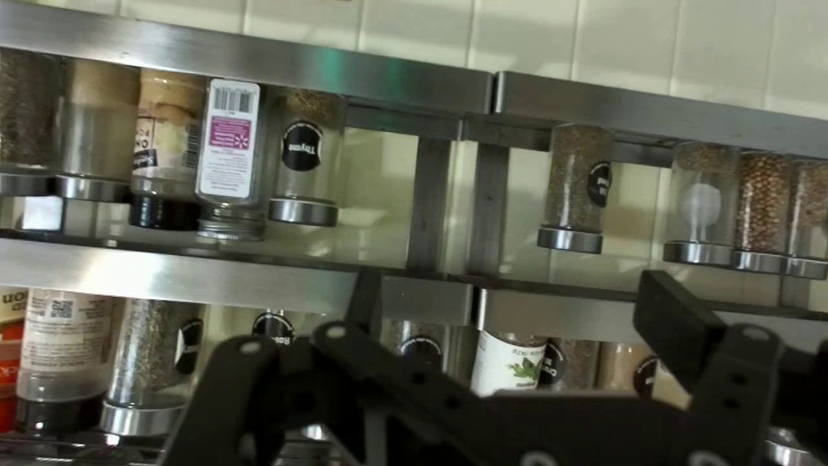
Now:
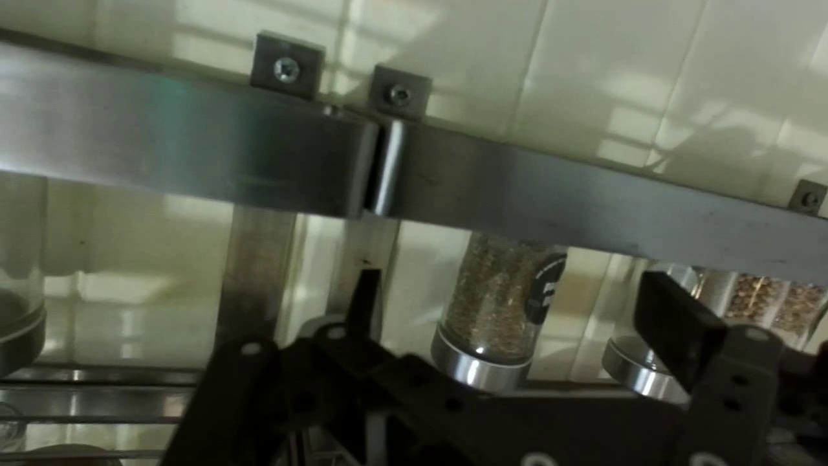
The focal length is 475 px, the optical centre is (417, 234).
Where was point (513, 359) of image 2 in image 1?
[589, 230]
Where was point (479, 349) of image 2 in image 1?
[565, 226]
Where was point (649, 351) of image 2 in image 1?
[690, 235]
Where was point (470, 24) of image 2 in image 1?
[532, 63]
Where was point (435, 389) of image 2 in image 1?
on the gripper
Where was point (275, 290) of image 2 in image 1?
[439, 218]
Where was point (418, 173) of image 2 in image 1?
[513, 92]
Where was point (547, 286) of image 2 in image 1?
[600, 179]
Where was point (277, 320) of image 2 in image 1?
[441, 237]
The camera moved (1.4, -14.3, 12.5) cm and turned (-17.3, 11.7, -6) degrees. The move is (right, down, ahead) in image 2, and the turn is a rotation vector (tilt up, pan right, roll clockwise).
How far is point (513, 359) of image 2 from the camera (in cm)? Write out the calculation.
In image 1: (589, 230)
Lens distortion: small
Without the rotation = (589, 230) rotated by (17.3, -11.7, 6) degrees = (497, 99)
Disparity in y = 99 - 359 = -260 px
Pixels from centre = 99 - 234 = -135 px
Depth = (focal length * move down - pixels from centre * move ahead) / disparity = (475 * (-14.3) - (-135) * 12.5) / (-260) = (-6792.5 - (-1687.5)) / (-260) = -5105 / (-260) = 19.6 cm
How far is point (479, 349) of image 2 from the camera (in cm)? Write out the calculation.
In image 1: (565, 226)
Lens distortion: small
Without the rotation = (565, 226) rotated by (17.3, -11.7, 6) degrees = (475, 92)
Disparity in y = 92 - 349 = -257 px
Pixels from centre = 92 - 234 = -142 px
Depth = (focal length * move down - pixels from centre * move ahead) / disparity = (475 * (-14.3) - (-142) * 12.5) / (-257) = (-6792.5 - (-1775)) / (-257) = -5017.5 / (-257) = 19.5 cm
